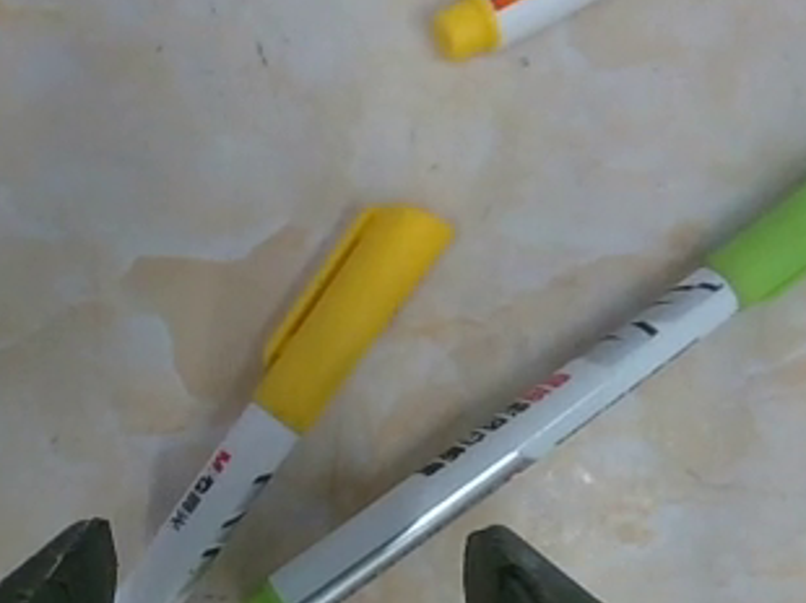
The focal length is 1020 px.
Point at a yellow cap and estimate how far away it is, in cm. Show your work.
Pixel: (386, 253)
Edge pixels: (268, 412), (418, 212)
Apparent span = √((418 - 268)² + (412 - 212)²) = 250 px
True span ≈ 4.1 cm
Depth = focal length · true span / apparent span = 1020 · 4.1 / 250 = 16.7 cm
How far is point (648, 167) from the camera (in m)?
0.179
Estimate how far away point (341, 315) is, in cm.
16.5
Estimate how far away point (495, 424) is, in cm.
17.1
